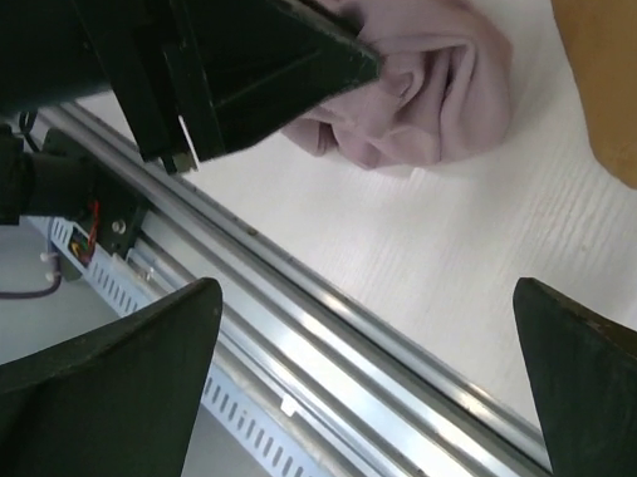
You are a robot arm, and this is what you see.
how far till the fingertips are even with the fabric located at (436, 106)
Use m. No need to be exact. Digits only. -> 0.13
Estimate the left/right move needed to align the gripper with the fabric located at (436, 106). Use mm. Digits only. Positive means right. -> +34
